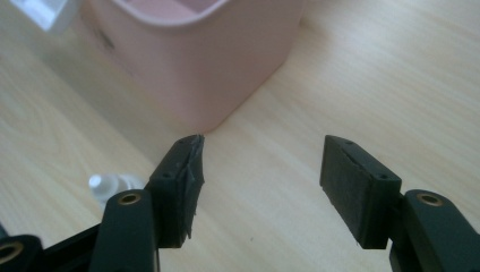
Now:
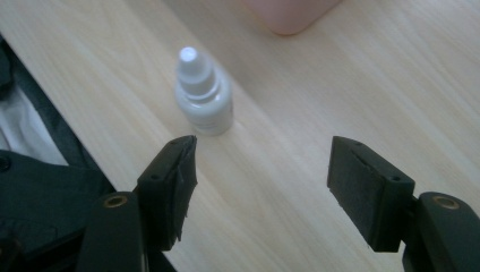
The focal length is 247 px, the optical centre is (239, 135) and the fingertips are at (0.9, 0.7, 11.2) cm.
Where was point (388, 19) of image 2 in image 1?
[287, 109]
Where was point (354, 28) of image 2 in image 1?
[261, 120]
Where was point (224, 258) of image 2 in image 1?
out of view
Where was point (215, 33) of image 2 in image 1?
[147, 138]
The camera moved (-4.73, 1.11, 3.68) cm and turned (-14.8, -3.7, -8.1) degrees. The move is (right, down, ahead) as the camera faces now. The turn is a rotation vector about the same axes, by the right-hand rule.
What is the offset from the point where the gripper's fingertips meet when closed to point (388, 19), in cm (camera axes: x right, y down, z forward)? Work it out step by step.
Same point in image 1: (287, 109)
Lens distortion: small
Corrected for the turn = (287, 109) rotated by (14.8, 3.7, 8.1) degrees = (315, 49)
Disparity in x = 315 - 388 = -73 px
Pixels from centre = 315 - 239 = 76 px
Depth = (focal length * move right - pixels from centre * move ahead) / disparity = (247 * (-4.73) - 76 * 3.68) / (-73) = (-1168.31 - 279.68) / (-73) = -1447.99 / (-73) = 19.8 cm
Right of the camera ~ 12.1 cm
Down from the camera ~ -9.4 cm
From the fingertips = (right, down, depth) - fingertips = (12.1, -9.4, 19.8) - (0.9, 0.7, 11.2) = (11.2, -10.1, 8.6) cm
Is that point where the fingertips would close? no
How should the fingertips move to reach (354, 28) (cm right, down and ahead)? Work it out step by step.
Same point in image 1: (261, 120)
Lens distortion: small
Corrected for the turn = (261, 120) rotated by (14.8, 3.7, 8.1) degrees = (285, 58)
Disparity in x = 285 - 354 = -69 px
Pixels from centre = 285 - 239 = 46 px
Depth = (focal length * move right - pixels from centre * move ahead) / disparity = (247 * (-4.73) - 46 * 3.68) / (-69) = (-1168.31 - 169.28) / (-69) = -1337.59 / (-69) = 19.4 cm
Right of the camera = (x - centre x) * depth / focal length = (354 - 239) * 19.4 / 247 = 9.0 cm
Down from the camera = (y - centre y) * depth / focal length = (28 - 135) * 19.4 / 247 = -8.4 cm
From the fingertips = (right, down, depth) - fingertips = (9.0, -8.4, 19.4) - (0.9, 0.7, 11.2) = (8.1, -9.1, 8.2) cm
Is that point where the fingertips would close? no
